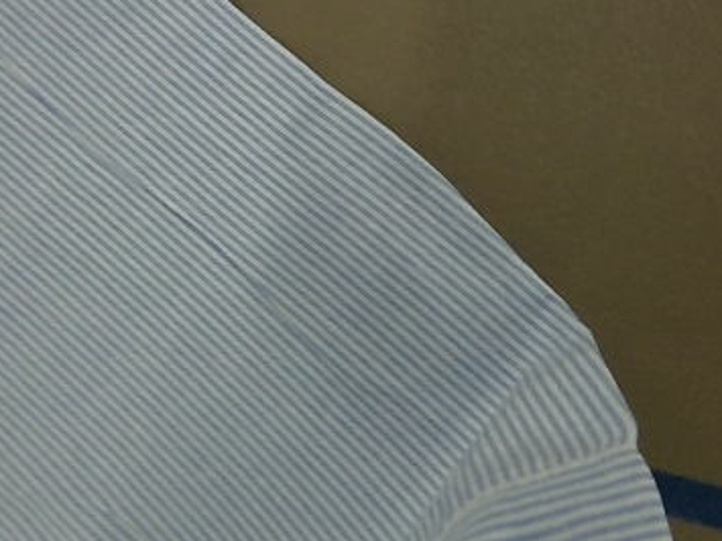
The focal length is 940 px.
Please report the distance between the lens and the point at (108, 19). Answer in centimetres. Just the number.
24.6

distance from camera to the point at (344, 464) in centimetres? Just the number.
23.1

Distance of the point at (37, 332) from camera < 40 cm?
yes

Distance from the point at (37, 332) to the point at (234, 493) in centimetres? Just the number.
6.5

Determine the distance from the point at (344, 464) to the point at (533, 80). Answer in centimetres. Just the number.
10.5

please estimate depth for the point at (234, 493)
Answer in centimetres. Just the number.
23.5

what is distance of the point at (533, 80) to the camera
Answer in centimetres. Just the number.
23.1

